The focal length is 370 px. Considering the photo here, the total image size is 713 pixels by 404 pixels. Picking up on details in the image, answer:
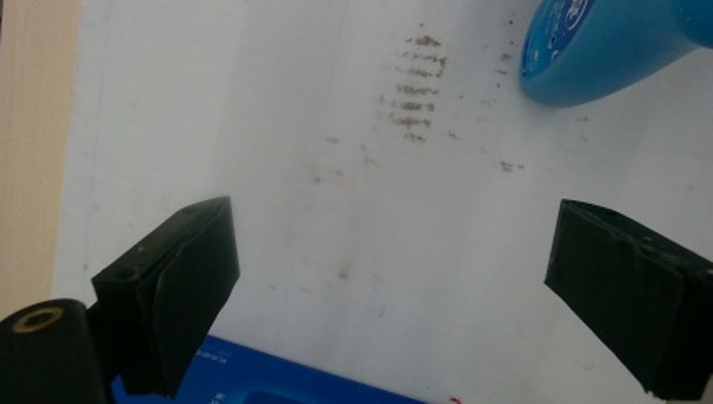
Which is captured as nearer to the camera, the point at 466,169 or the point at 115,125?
the point at 466,169

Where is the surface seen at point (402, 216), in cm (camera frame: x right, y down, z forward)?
(3.4, 1.0, 27.2)

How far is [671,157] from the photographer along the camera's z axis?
0.246 m

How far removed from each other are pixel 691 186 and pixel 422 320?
20.8 centimetres

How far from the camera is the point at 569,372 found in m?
0.274

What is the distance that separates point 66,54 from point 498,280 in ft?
1.232

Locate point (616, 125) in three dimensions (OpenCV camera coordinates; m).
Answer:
(0.176, -0.052, 0.247)

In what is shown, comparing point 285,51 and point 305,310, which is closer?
point 285,51

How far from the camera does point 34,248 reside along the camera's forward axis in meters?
0.311

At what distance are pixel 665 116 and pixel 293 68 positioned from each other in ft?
0.844

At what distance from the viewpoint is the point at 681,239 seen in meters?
0.253

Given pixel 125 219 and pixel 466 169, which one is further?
pixel 125 219

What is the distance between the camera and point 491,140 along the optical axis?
0.257 metres

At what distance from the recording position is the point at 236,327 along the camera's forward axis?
29.9 centimetres

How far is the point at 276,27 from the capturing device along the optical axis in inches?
10.37

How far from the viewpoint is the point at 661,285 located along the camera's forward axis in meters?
0.060

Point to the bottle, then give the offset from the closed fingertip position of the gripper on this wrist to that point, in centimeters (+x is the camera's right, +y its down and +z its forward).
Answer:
[589, 51], offset (9.2, -7.3, 4.5)

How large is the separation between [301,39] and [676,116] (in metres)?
0.261
